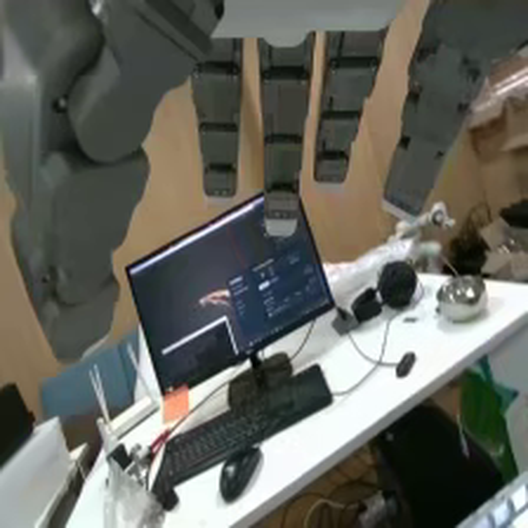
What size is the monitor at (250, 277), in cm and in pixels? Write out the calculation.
Real span ≈ 53.8 cm
Edges: (147, 334), (314, 243)
Span in pixels = sqrt((314 - 147)^2 + (334 - 243)^2) = 190 px
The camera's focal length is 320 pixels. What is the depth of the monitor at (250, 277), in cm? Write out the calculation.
Distance = focal length * real span / span in pixels = 320 * 53.8 / 190 = 90.6 cm
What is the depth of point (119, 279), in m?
2.530
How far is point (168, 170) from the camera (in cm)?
256.6
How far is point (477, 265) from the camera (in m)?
2.709
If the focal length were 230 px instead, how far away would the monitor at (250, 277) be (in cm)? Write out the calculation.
Distance = focal length * real span / span in pixels = 230 * 53.8 / 190 = 65.1 cm
